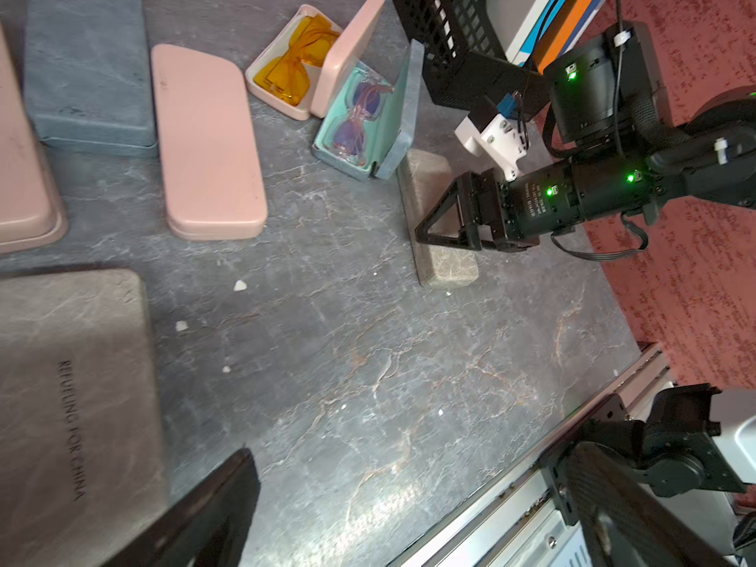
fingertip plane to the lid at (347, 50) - 0.30 m
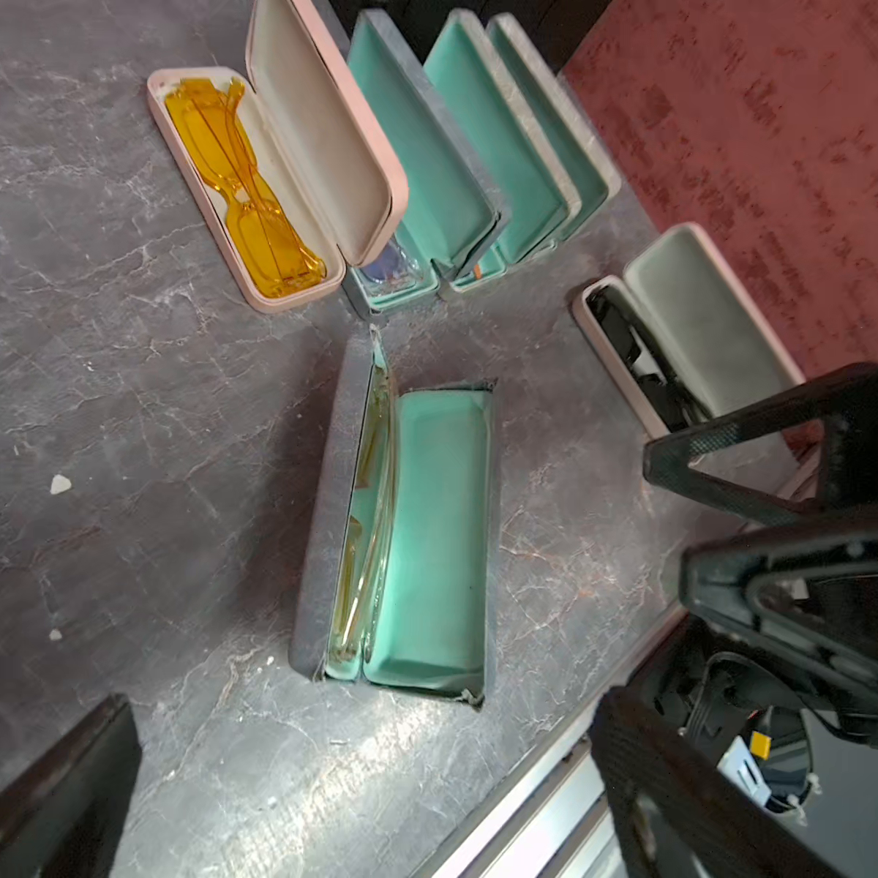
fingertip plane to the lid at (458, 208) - 0.29 m
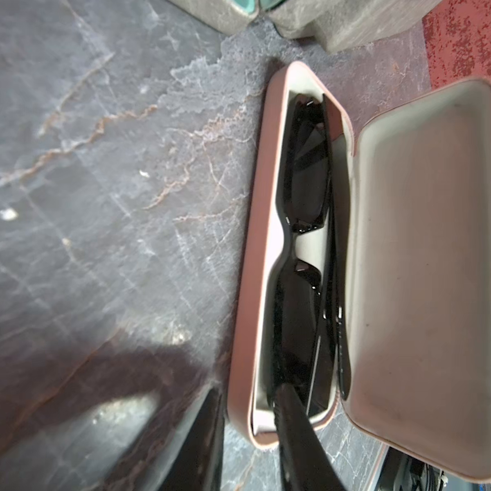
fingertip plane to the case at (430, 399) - 0.02 m
